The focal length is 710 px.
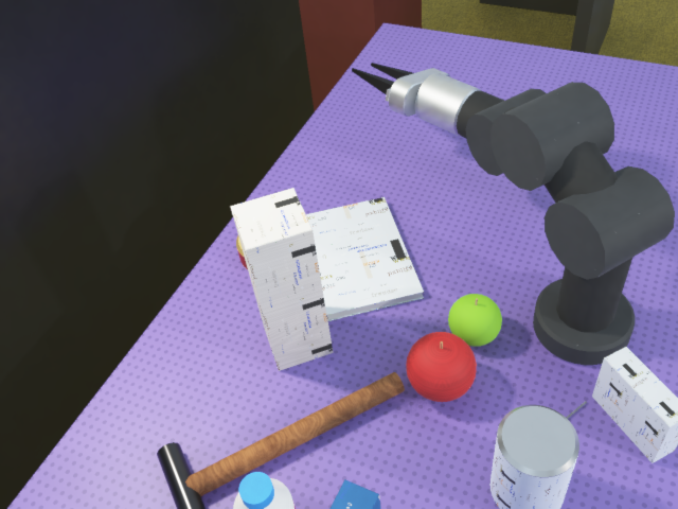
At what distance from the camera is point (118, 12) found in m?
1.009

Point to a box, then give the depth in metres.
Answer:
(638,403), 0.721 metres

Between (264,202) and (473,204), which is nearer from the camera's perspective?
(264,202)

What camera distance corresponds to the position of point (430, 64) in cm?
129.2

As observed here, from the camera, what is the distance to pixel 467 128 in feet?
3.114

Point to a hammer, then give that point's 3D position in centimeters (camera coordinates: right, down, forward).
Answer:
[268, 446], at (-7.6, 20.8, 76.9)

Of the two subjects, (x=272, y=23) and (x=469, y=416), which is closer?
(x=469, y=416)

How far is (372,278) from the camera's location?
93.5 cm

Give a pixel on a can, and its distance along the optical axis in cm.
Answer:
(533, 458), 64.2 cm

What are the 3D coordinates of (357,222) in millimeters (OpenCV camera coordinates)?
(26, -46, 1009)

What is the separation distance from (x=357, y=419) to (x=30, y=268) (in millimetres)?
508

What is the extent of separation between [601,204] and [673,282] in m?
0.279

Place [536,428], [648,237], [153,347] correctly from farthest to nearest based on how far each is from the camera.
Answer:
[153,347] > [648,237] > [536,428]

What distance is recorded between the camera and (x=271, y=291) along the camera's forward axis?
762mm

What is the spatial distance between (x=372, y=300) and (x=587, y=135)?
0.334m

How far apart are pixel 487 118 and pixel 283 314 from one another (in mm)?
361

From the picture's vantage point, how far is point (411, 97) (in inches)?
38.88

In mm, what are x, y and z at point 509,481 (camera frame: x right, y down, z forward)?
(160, 214, 667)

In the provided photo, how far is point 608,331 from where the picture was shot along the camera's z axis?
818 mm

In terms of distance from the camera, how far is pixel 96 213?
3.528 feet
